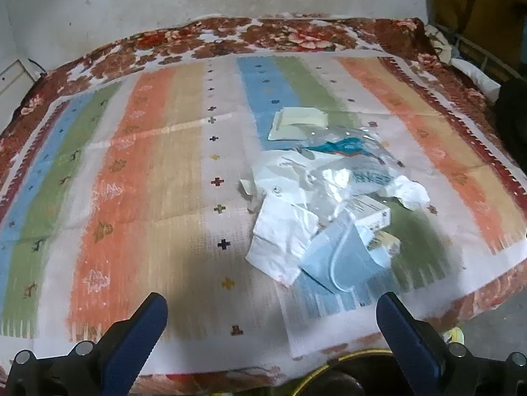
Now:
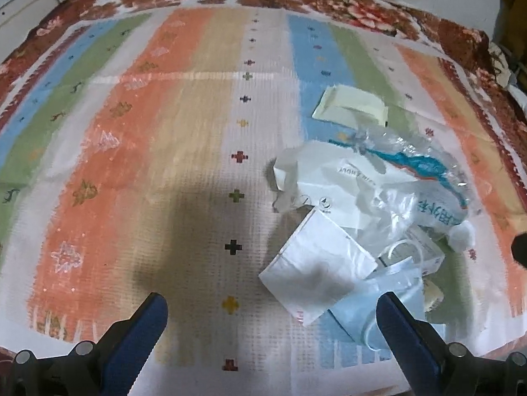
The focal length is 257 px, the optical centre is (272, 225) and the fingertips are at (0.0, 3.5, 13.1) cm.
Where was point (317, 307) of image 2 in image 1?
[292, 268]
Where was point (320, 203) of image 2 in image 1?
[272, 190]
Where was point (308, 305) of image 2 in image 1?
[286, 269]
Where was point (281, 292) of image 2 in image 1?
[264, 265]
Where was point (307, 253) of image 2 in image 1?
[271, 226]
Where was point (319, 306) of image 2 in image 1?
[294, 267]
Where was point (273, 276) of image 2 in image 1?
[255, 254]
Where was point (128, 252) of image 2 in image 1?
[145, 265]
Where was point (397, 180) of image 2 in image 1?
[327, 161]
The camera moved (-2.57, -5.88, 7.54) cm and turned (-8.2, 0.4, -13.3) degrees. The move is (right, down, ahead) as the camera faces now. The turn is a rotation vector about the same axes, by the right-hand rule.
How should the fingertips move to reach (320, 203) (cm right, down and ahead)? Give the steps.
In image 1: (272, 190)
Lens distortion: small
With the camera's turn undone = (272, 190) rotated by (8.2, -0.4, 13.3) degrees = (283, 153)
Shift in y = 153 − 203 = -50 px
Pixels from centre = 153 − 225 = -72 px
Depth = (focal length × move down − pixels from centre × move ahead) / shift = (257 × (-5.88) − (-72) × 7.54) / (-50) = (-1511.16 − (-542.88)) / (-50) = -968.28 / (-50) = 19.4 cm
Right of the camera = (x − centre x) × depth / focal length = (320 − 272) × 19.4 / 257 = 3.6 cm
Down from the camera = (y − centre y) × depth / focal length = (203 − 225) × 19.4 / 257 = -1.7 cm
From the fingertips = (right, down, depth) − fingertips = (3.6, -1.7, 19.4) − (0.0, 3.5, 13.1) = (3.6, -5.2, 6.3) cm
Would closing now pinch that exact spot? no
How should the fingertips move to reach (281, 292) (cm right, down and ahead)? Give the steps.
In image 1: (264, 265)
Lens distortion: small
With the camera's turn undone = (264, 265) rotated by (8.2, -0.4, 13.3) degrees = (258, 225)
Shift in y = 225 − 292 = -67 px
Pixels from centre = 225 − 225 = 0 px
Depth = (focal length × move down − pixels from centre × move ahead) / shift = (257 × (-5.88) − 0 × 7.54) / (-67) = (-1511.16 − 0) / (-67) = -1511.16 / (-67) = 22.6 cm
Right of the camera = (x − centre x) × depth / focal length = (281 − 272) × 22.6 / 257 = 0.8 cm
Down from the camera = (y − centre y) × depth / focal length = (292 − 225) × 22.6 / 257 = 5.9 cm
From the fingertips = (right, down, depth) − fingertips = (0.8, 5.9, 22.6) − (0.0, 3.5, 13.1) = (0.8, 2.4, 9.5) cm
Would closing now pinch that exact spot? no
